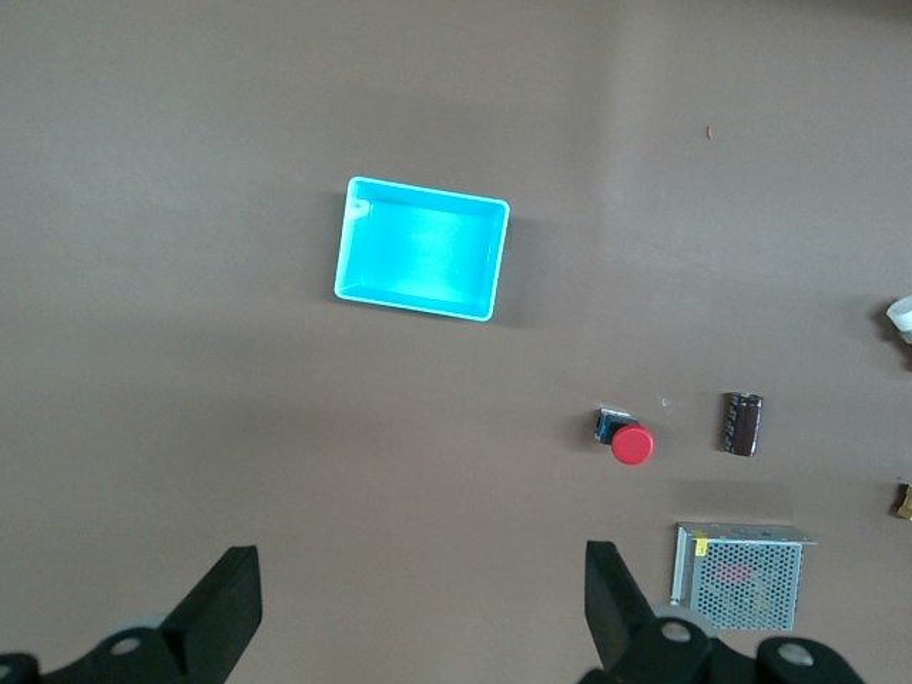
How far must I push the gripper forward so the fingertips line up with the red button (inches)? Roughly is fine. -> 13 inches.
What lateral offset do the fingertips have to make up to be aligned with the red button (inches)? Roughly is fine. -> Right by 7 inches.
